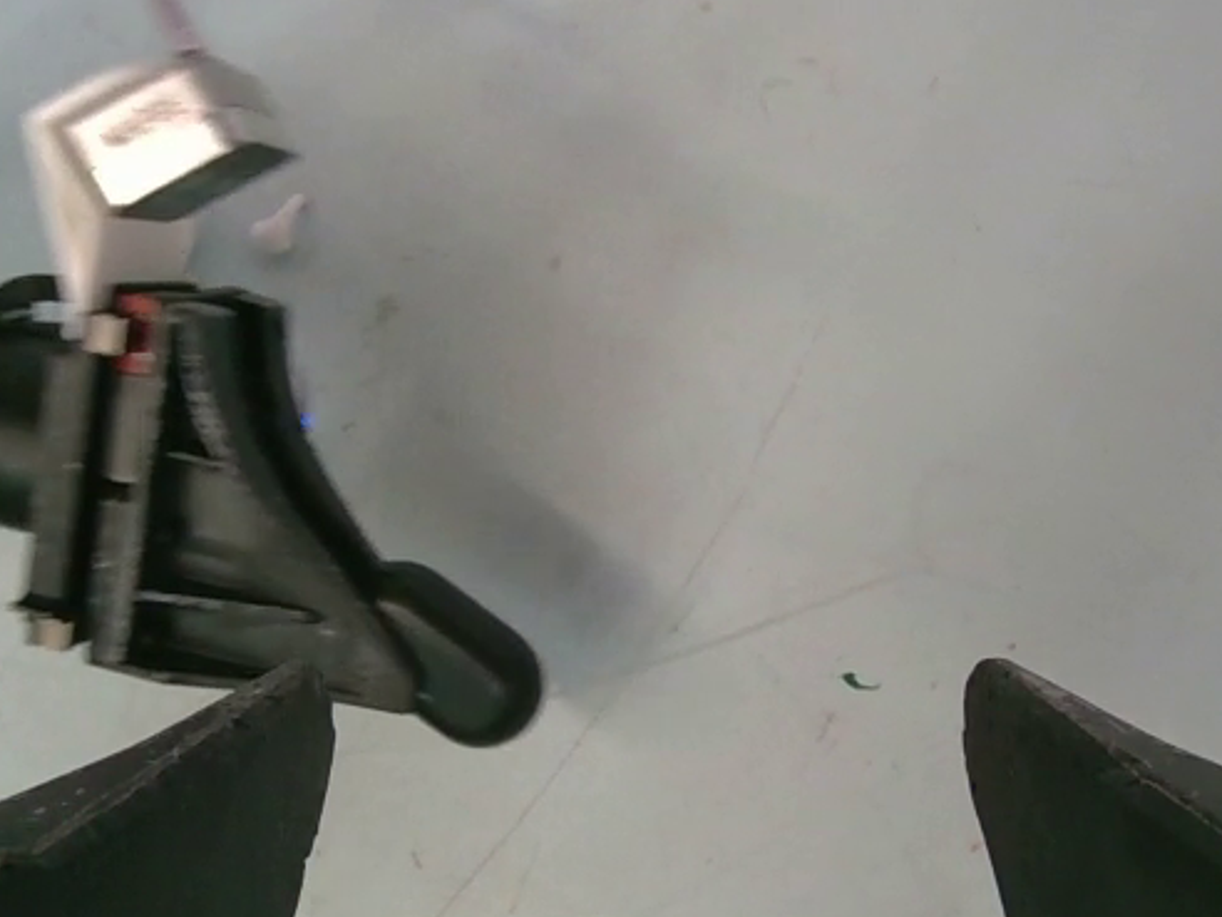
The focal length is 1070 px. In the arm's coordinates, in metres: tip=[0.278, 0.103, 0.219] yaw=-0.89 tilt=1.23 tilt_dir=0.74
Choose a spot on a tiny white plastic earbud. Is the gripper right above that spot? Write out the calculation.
Tiny white plastic earbud: pixel (276, 227)
Going straight down, the gripper lands at: (763, 827)
Error right in the picture ≈ -0.191 m
Error up in the picture ≈ 0.244 m
Picture right, in the arm's axes = (cos(yaw), sin(yaw)) = (cos(-0.89), sin(-0.89)) = (0.629, -0.777)
Picture up, in the arm's axes = (-sin(yaw), cos(yaw)) = (0.777, 0.629)
Move = error right × picture right + error up × picture up = -0.191 × (0.629, -0.777) + 0.244 × (0.777, 0.629) = (0.069, 0.302) m
New position = tip + move = (0.278, 0.103) + (0.069, 0.302) = (0.347, 0.405) m
Distance to move = √(0.069² + 0.302²) = 0.310 m
Lined up (within 0.02 m)? 0.310 ≥ 0.02, so no
